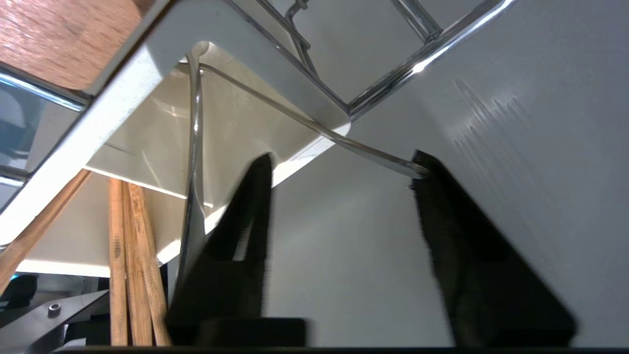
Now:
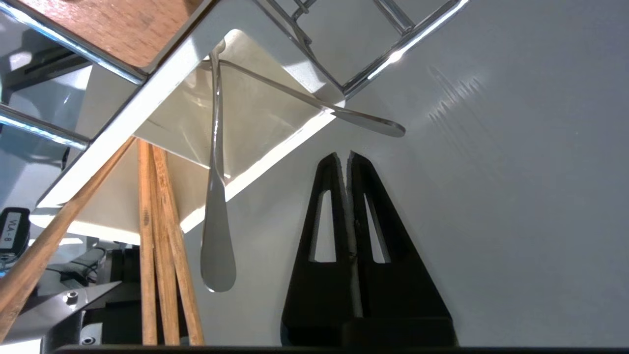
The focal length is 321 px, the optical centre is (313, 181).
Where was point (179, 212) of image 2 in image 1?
[155, 242]
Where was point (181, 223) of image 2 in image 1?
[158, 255]
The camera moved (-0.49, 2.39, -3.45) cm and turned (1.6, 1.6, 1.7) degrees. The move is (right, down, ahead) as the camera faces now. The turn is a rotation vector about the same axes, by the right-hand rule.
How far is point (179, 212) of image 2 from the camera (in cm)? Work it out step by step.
Match in image 1: (155, 242)
Lens distortion: small
Corrected for the turn = (155, 242) rotated by (-1.6, -1.6, -1.7) degrees = (145, 257)
Disparity in y = 257 - 212 = 45 px
Pixels from centre = 257 - 181 = 76 px
Depth = (focal length · move down - pixels from centre · move ahead) / disparity = (321 · 2.39 - 76 · (-3.45)) / 45 = (767.19 - (-262.2)) / 45 = 1029.39 / 45 = 22.9 cm
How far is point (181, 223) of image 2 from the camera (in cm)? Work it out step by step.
Match in image 1: (158, 255)
Lens distortion: small
Corrected for the turn = (158, 255) rotated by (-1.6, -1.6, -1.7) degrees = (148, 270)
Disparity in y = 270 - 223 = 47 px
Pixels from centre = 270 - 181 = 89 px
Depth = (focal length · move down - pixels from centre · move ahead) / disparity = (321 · 2.39 - 89 · (-3.45)) / 47 = (767.19 - (-307.05)) / 47 = 1074.24 / 47 = 22.9 cm
